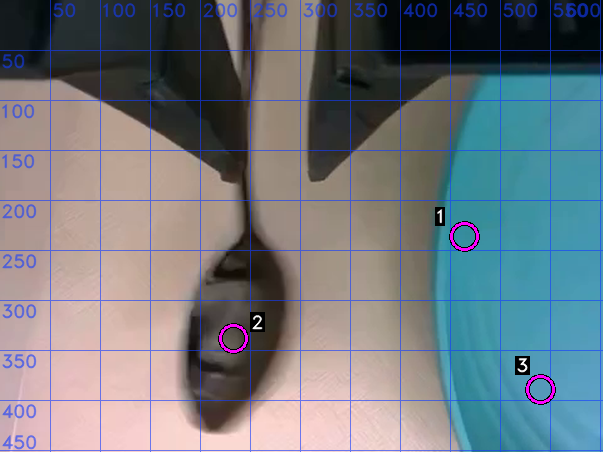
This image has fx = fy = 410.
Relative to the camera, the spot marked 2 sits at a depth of 12 centimetres.
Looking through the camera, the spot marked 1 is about 14 centimetres away.
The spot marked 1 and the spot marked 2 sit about 8 centimetres from each other.
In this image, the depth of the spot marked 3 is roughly 15 centimetres.
